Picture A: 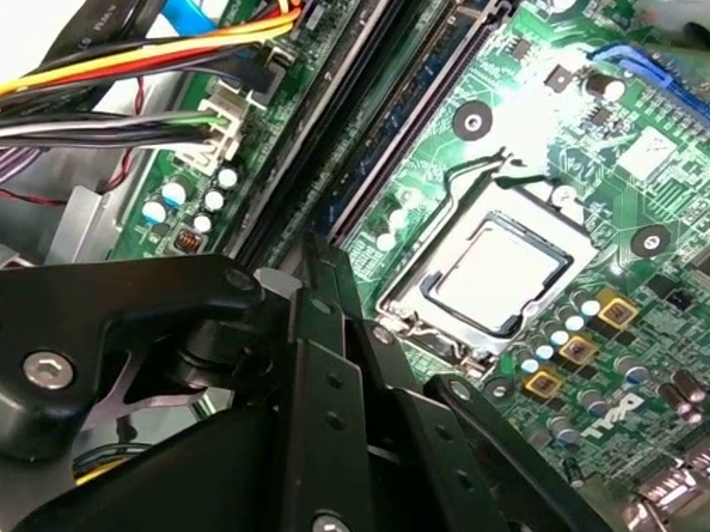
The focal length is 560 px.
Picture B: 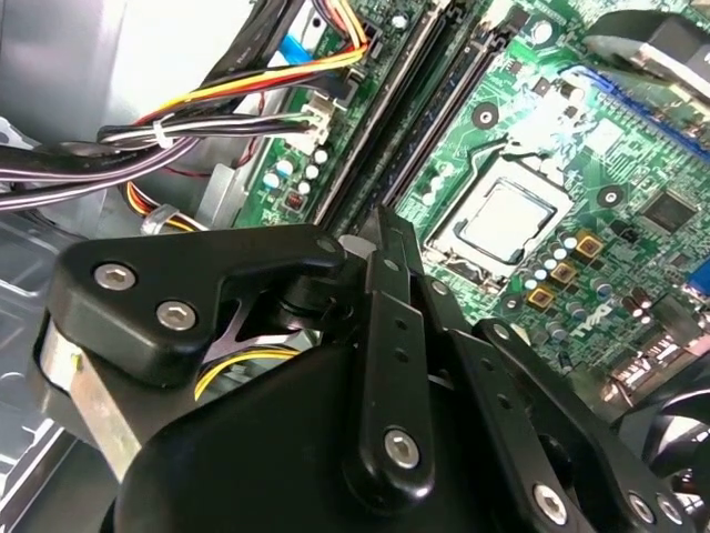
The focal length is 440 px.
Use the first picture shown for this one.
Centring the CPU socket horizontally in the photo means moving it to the left.
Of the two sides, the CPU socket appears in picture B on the right.
